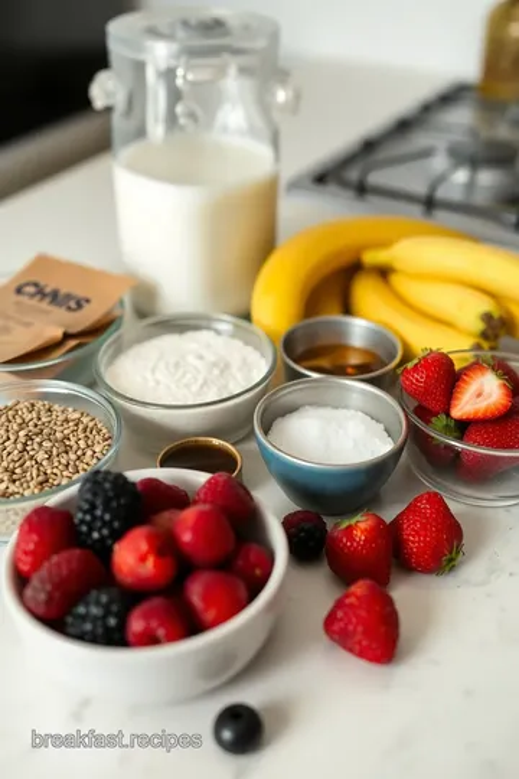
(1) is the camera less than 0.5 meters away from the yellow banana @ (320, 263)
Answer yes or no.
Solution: no
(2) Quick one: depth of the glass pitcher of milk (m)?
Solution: 0.934 meters or so.
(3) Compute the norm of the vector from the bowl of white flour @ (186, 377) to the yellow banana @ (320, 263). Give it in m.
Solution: Looks like 0.136 meters.
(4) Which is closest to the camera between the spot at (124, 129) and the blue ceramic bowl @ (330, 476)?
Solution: The blue ceramic bowl @ (330, 476), by the look of it.
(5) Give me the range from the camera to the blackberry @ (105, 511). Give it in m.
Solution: Close to 0.676 meters.
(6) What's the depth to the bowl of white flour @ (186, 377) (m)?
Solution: 0.825 meters.
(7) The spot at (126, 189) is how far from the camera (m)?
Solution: 0.902 meters from the camera.
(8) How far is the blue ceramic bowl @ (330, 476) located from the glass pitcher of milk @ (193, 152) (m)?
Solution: Roughly 0.293 meters in a straight line.
